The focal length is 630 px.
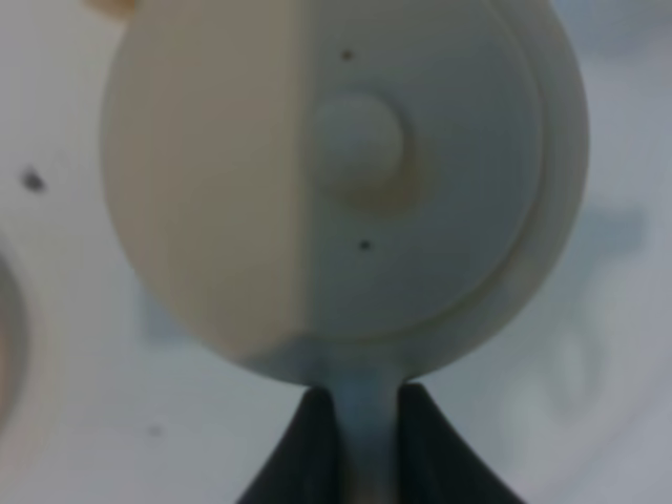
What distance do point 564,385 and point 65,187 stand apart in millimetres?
227

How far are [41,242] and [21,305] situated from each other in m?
0.020

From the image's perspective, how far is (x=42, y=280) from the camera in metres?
0.194

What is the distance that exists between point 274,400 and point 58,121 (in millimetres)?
119

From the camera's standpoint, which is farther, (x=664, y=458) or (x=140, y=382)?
(x=664, y=458)

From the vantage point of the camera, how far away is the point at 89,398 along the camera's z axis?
0.207 m

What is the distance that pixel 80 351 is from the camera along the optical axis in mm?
202

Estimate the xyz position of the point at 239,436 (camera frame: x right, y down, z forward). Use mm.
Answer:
(-34, 66, 232)

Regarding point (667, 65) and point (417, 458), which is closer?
point (417, 458)

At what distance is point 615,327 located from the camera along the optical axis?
300 millimetres

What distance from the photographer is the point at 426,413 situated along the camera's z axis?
10.2cm

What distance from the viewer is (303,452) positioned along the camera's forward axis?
0.092m

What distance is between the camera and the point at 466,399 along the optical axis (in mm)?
270

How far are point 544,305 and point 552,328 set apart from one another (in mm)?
13

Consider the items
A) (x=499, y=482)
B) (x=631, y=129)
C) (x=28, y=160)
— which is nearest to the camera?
(x=499, y=482)

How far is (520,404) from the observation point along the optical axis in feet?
0.930

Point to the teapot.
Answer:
(357, 142)

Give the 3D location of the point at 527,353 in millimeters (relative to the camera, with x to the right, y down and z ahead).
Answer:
(85, 43, 280)
